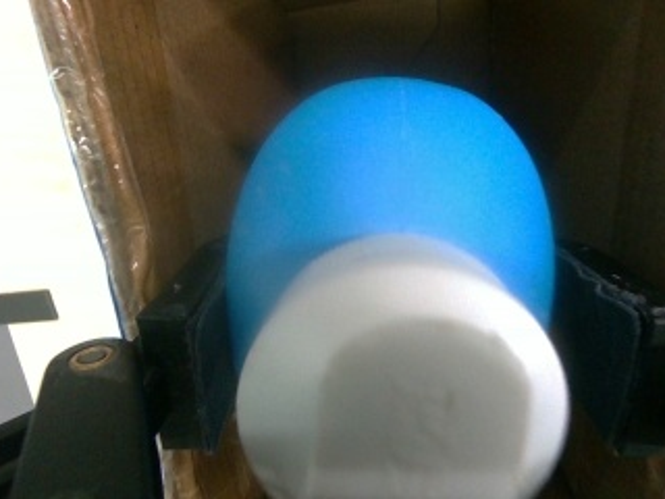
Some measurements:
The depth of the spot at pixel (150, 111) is 8.3 cm.
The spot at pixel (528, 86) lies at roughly 14.4 cm from the camera.
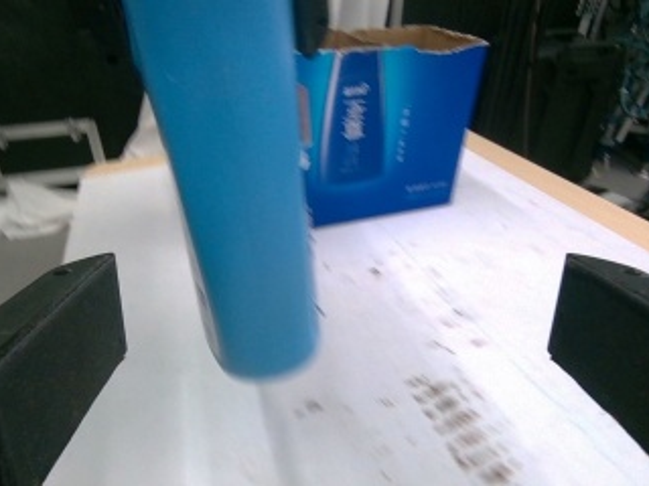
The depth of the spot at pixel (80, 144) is 177.3 cm.
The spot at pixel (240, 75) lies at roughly 10.7 cm from the camera.
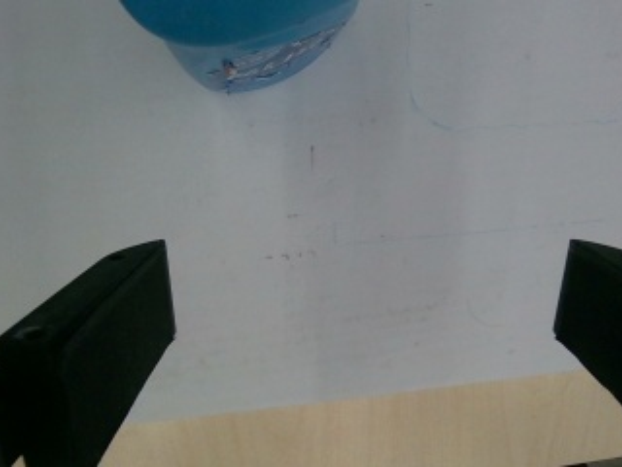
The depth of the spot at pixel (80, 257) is 27.1 cm.
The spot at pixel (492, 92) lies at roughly 27.0 cm from the camera.
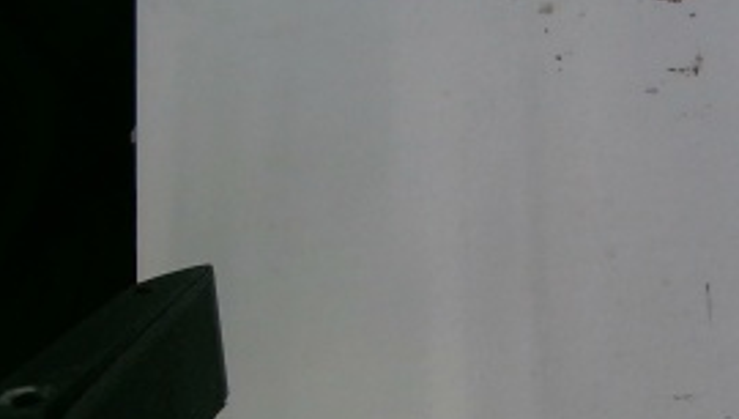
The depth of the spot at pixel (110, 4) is 44.0 cm.
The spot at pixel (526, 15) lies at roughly 25.6 cm from the camera.
